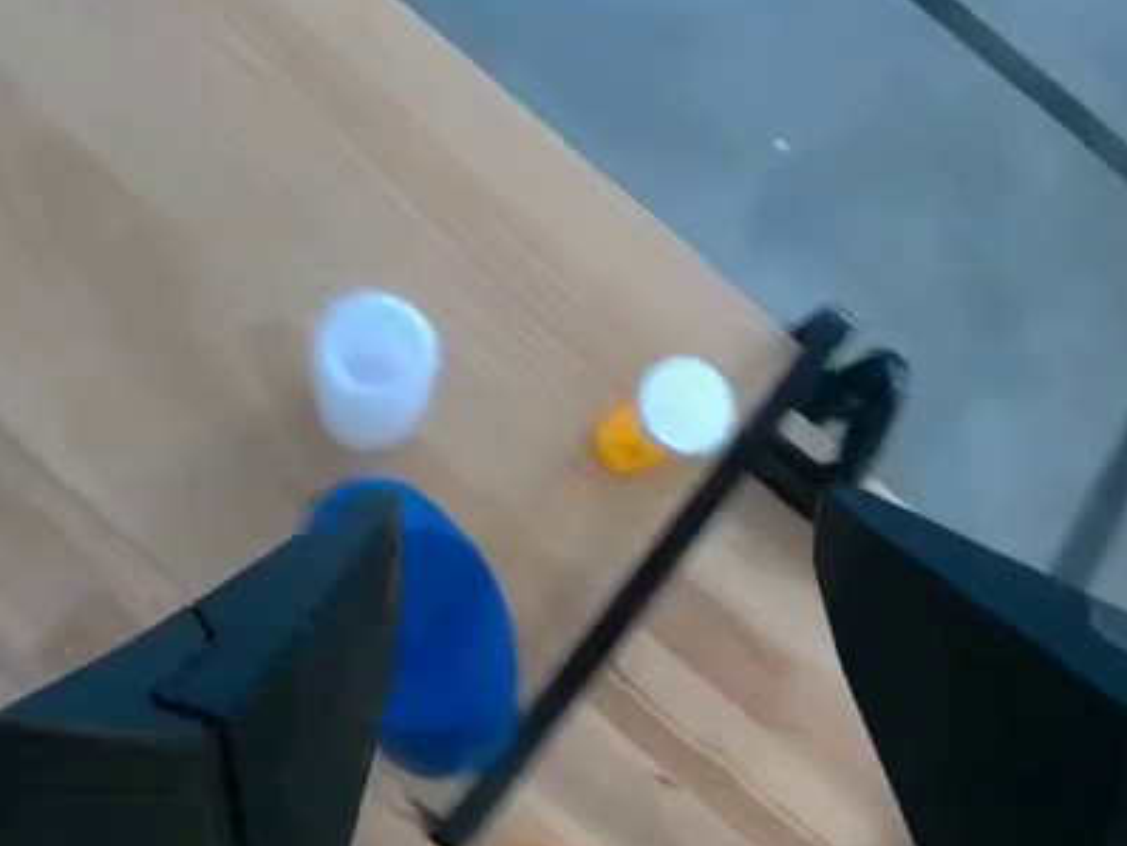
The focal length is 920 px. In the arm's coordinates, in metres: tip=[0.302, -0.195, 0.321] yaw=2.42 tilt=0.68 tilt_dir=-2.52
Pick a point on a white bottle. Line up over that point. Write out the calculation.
White bottle: pixel (378, 349)
Spot straight below the gripper: (510, 581)
Error right in the image ≈ -0.032 m
Error up in the image ≈ 0.059 m
Image right, in the arm's axes = (cos(yaw), sin(yaw)) = (cos(2.42), sin(2.42)) = (-0.751, 0.661)
Image up, in the arm's axes = (-sin(yaw), cos(yaw)) = (-0.661, -0.751)
Move = error right * image right + error up * image up = -0.032 * (-0.751, 0.661) + 0.059 * (-0.661, -0.751) = (-0.015, -0.065) m
Target = tip + move = (0.302, -0.195) + (-0.015, -0.065) = (0.287, -0.260) m
Distance to move = sqrt((-0.015)^2 + (-0.065)^2) = 0.067 m
Lined up to begin with (within 0.02 m)? 0.067 >= 0.02, so no
